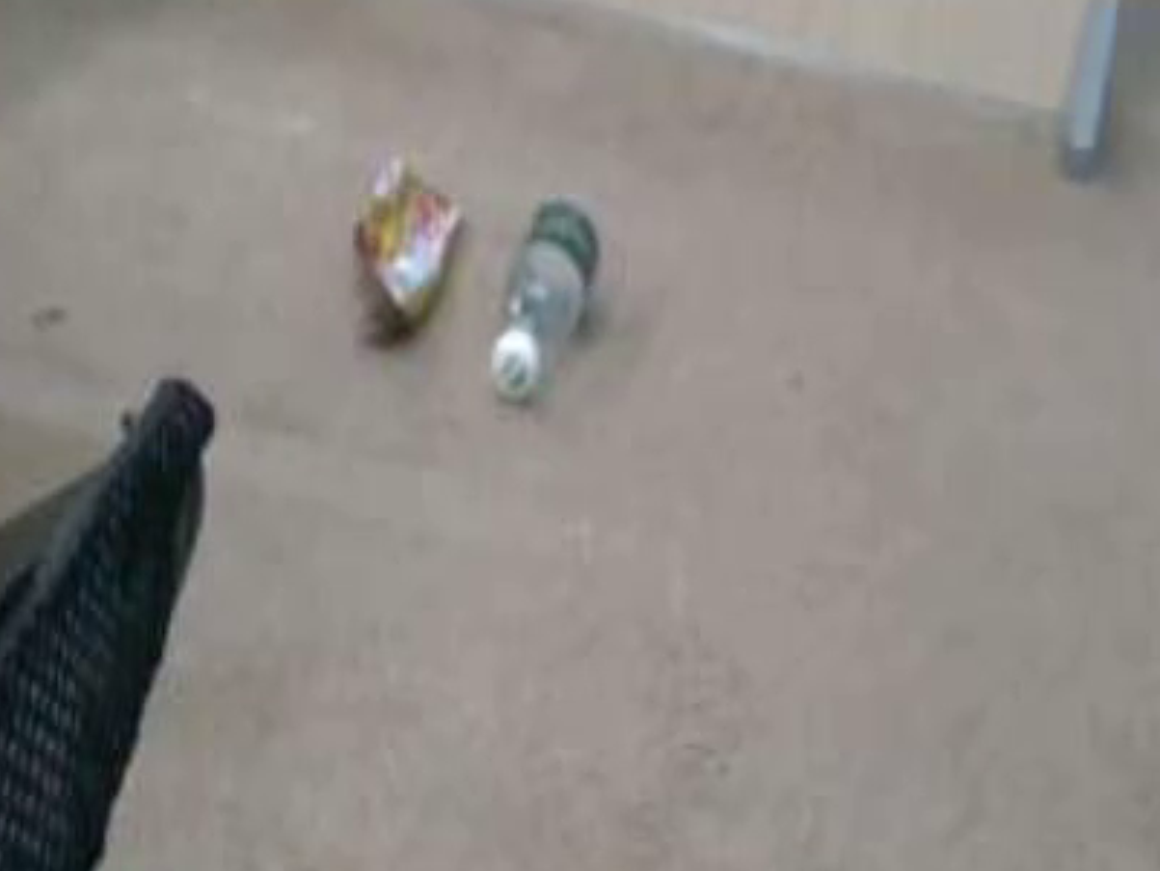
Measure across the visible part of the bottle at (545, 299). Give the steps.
Physical span ≈ 15.0 cm
Endpoints: (516, 400), (573, 202)
Span in the image = sqrt((573 - 516)^2 + (400 - 202)^2) = 206 px
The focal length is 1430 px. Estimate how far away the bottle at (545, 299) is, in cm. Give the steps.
Depth = focal length * physical span / span in the image = 1430 * 15.0 / 206 = 104.1 cm
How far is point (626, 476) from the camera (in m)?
0.963
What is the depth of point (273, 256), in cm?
112.6
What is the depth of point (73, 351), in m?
0.988
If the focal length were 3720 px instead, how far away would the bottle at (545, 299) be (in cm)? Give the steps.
Depth = focal length * physical span / span in the image = 3720 * 15.0 / 206 = 270.9 cm
